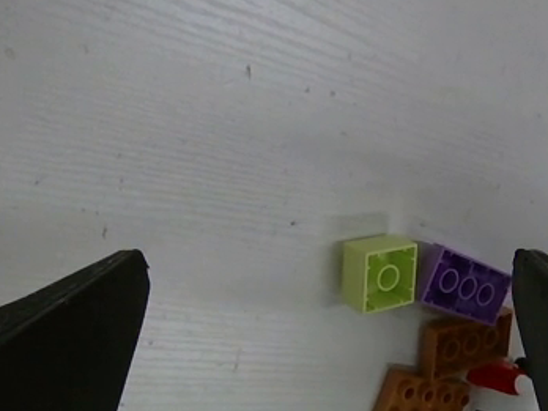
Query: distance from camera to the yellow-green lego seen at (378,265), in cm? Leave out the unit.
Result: 29.9
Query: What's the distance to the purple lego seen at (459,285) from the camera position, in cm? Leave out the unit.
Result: 33.1
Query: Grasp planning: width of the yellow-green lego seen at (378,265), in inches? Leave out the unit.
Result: 1.4
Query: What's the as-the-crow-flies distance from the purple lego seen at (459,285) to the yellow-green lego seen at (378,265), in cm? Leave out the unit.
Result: 5.7
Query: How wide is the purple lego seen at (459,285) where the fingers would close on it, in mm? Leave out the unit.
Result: 30
